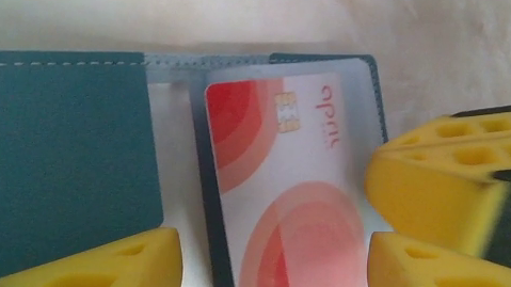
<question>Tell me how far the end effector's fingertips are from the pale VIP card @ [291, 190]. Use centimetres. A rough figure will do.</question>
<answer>roughly 3 cm</answer>
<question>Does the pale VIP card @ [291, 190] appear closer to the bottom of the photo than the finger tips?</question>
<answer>no</answer>
